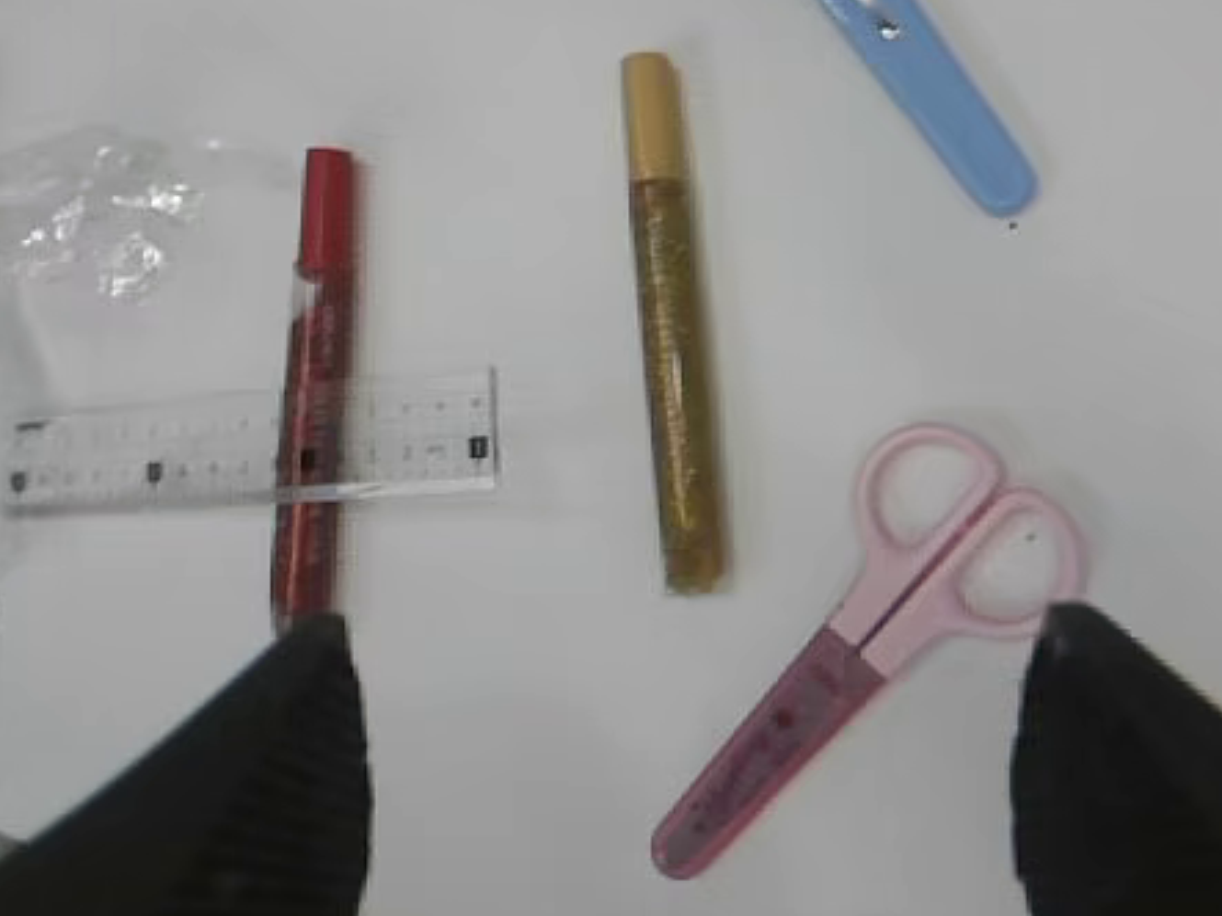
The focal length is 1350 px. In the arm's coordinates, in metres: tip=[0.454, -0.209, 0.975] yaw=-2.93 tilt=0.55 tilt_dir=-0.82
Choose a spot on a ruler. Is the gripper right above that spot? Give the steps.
Ruler: at (423, 437)
Going straight down, the gripper lands at: (922, 510)
Error right in the image ~ -0.115 m
Error up in the image ~ 0.017 m
Image right, in the arm's axes = (cos(yaw), sin(yaw)) = (cos(-2.93), sin(-2.93)) = (-0.978, -0.210)
Image up, in the arm's axes = (-sin(yaw), cos(yaw)) = (0.210, -0.978)
Move = error right * image right + error up * image up = -0.115 * (-0.978, -0.210) + 0.017 * (0.210, -0.978) = (0.116, 0.008) m
Goal = tip + move = (0.454, -0.209) + (0.116, 0.008) = (0.570, -0.201) m
Distance to move = sqrt(0.116**2 + 0.008**2) = 0.116 m
Lined up (within 0.02 m)? 0.116 >= 0.02, so no
